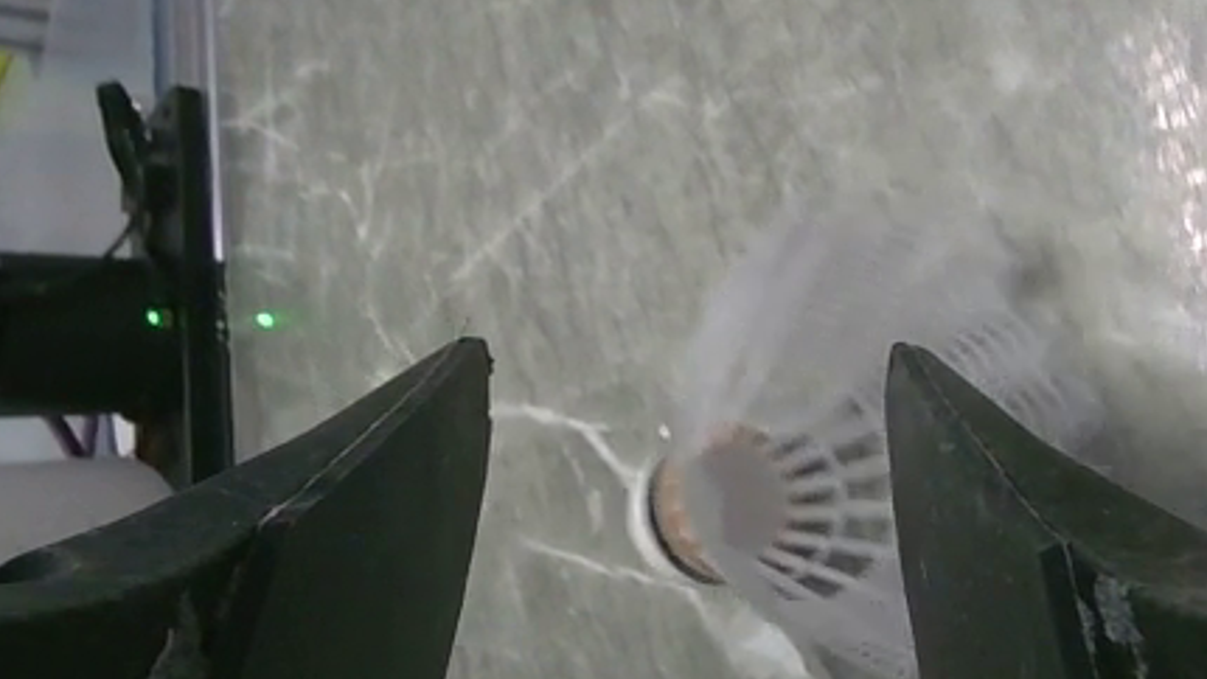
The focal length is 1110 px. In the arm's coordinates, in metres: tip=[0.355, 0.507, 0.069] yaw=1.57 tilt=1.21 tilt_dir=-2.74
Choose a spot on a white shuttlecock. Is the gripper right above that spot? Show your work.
White shuttlecock: at (865, 290)
Going straight down, the gripper lands at: (866, 379)
Offset right in the image ≈ -0.004 m
Offset up in the image ≈ 0.015 m
Image right, in the arm's axes = (cos(yaw), sin(yaw)) = (cos(1.57), sin(1.57)) = (0.001, 1.000)
Image up, in the arm's axes = (-sin(yaw), cos(yaw)) = (-1.000, 0.001)
Move = offset right × image right + offset up × image up = -0.004 × (0.001, 1.000) + 0.015 × (-1.000, 0.001) = (-0.015, -0.004) m
Goal = tip + move = (0.355, 0.507) + (-0.015, -0.004) = (0.340, 0.503) m
Length of the move = √((-0.015)² + (-0.004)²) = 0.016 m
Lined up (within 0.02 m)? 0.016 < 0.02, so yes
